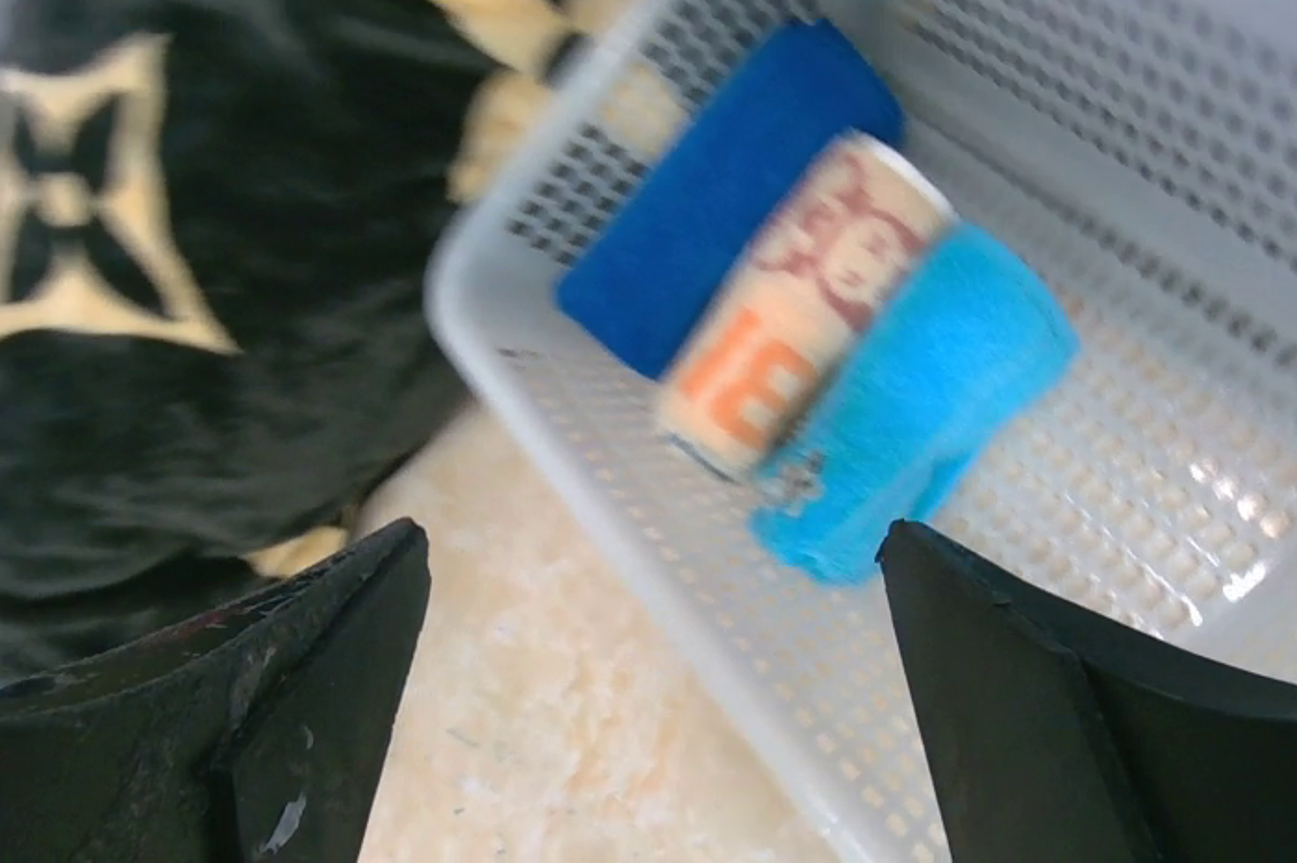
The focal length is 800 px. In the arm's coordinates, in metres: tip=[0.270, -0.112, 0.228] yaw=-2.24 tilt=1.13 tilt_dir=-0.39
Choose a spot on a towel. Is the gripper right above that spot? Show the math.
Towel: pixel (968, 345)
Going straight down, the gripper lands at: (927, 556)
Gap right in the picture: about 0.032 m
Gap up in the picture: about 0.072 m
Picture right, in the arm's axes = (cos(yaw), sin(yaw)) = (cos(-2.24), sin(-2.24)) = (-0.620, -0.784)
Picture up, in the arm's axes = (-sin(yaw), cos(yaw)) = (0.784, -0.620)
Move = gap right * picture right + gap up * picture up = 0.032 * (-0.620, -0.784) + 0.072 * (0.784, -0.620) = (0.037, -0.070) m
Target = tip + move = (0.270, -0.112) + (0.037, -0.070) = (0.307, -0.182) m
Distance to move = sqrt(0.037^2 + (-0.070)^2) = 0.079 m
Lined up (within 0.02 m)? 0.079 >= 0.02, so no
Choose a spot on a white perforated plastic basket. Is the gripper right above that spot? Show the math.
White perforated plastic basket: pixel (1186, 126)
Going straight down, the gripper lands at: (927, 556)
Gap right in the picture: about 0.105 m
Gap up in the picture: about 0.143 m
Picture right, in the arm's axes = (cos(yaw), sin(yaw)) = (cos(-2.24), sin(-2.24)) = (-0.620, -0.784)
Picture up, in the arm's axes = (-sin(yaw), cos(yaw)) = (0.784, -0.620)
Move = gap right * picture right + gap up * picture up = 0.105 * (-0.620, -0.784) + 0.143 * (0.784, -0.620) = (0.047, -0.171) m
Target = tip + move = (0.270, -0.112) + (0.047, -0.171) = (0.317, -0.283) m
Distance to move = sqrt(0.047^2 + (-0.171)^2) = 0.177 m
Lined up (within 0.02 m)? 0.177 >= 0.02, so no
